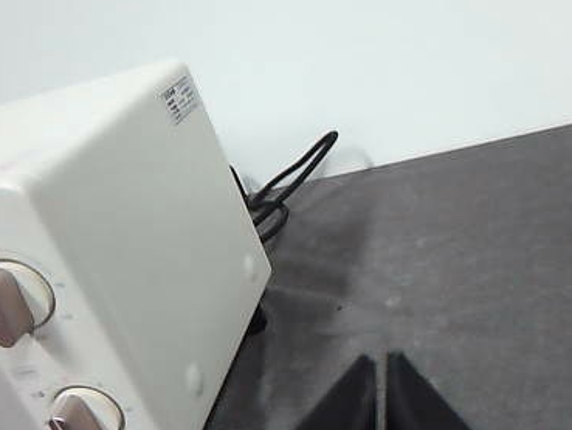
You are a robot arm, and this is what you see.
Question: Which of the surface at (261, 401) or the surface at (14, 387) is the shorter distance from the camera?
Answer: the surface at (14, 387)

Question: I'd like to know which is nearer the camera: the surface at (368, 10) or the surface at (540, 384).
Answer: the surface at (540, 384)

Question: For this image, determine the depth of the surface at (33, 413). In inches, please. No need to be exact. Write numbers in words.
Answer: fifteen inches

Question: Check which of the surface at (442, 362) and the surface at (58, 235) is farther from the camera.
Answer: the surface at (442, 362)

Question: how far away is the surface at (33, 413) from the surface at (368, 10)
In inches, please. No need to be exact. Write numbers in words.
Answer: nineteen inches

